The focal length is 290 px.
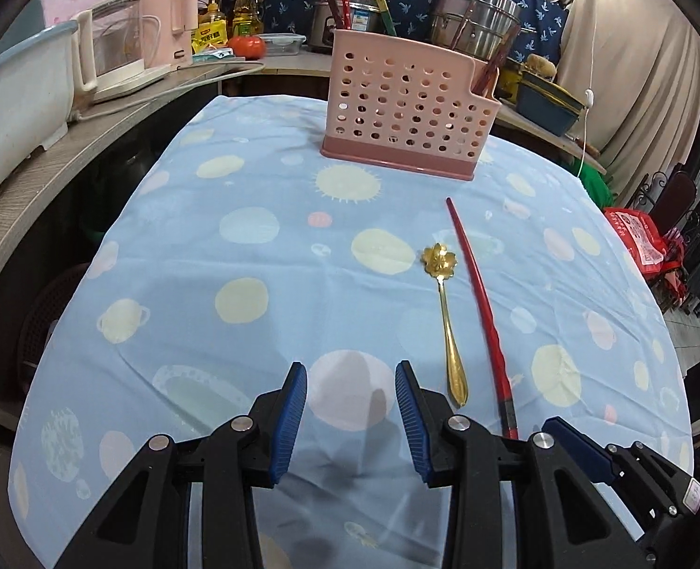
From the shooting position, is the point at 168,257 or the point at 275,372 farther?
the point at 168,257

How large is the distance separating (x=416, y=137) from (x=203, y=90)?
49.7 cm

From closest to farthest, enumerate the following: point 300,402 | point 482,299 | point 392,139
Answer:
point 300,402
point 482,299
point 392,139

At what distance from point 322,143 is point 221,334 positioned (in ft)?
0.845

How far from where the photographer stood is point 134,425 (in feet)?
0.363

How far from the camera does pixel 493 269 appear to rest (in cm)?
21.9

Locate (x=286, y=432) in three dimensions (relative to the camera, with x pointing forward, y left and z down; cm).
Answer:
(8.2, 2.0, 4.7)

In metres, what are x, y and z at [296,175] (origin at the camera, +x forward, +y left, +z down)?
(0.264, 0.052, -0.106)

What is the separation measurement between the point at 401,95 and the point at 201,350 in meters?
0.276

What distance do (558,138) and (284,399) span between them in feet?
3.070

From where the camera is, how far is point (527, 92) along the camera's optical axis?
0.571 metres

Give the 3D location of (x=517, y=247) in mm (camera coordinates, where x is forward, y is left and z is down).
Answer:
(242, -160, -36)

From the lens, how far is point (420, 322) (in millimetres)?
178

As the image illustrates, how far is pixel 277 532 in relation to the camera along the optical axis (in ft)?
0.308

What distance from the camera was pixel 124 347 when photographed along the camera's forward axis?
137mm

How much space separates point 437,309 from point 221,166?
0.252 m

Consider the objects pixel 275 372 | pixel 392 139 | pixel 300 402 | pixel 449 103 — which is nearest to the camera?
pixel 300 402

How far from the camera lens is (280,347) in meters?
0.156

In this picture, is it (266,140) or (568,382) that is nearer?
(568,382)

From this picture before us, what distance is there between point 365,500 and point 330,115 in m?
0.321

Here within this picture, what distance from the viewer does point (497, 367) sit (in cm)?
16.2

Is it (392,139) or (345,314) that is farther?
(392,139)

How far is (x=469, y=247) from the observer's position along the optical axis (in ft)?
0.747
